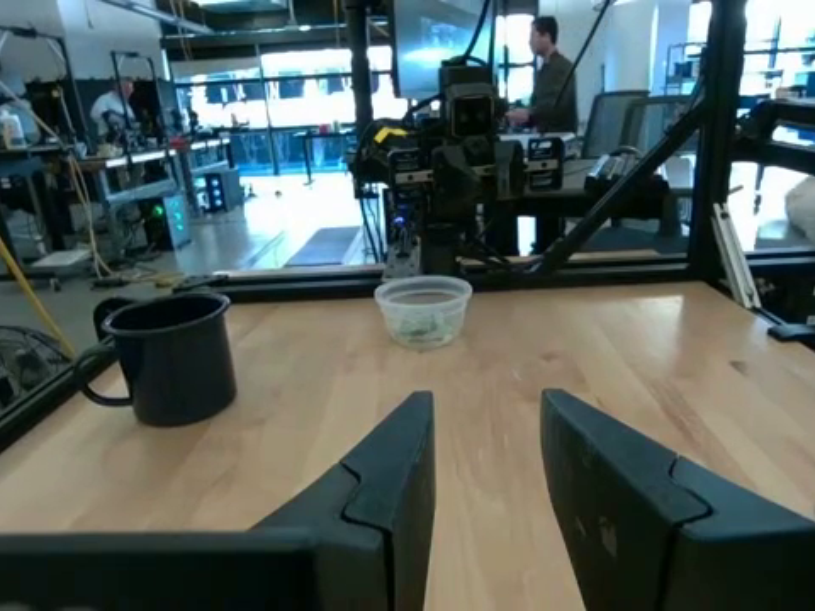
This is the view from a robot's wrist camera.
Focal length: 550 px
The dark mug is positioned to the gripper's left.
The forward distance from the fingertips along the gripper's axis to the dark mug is 0.306 m.
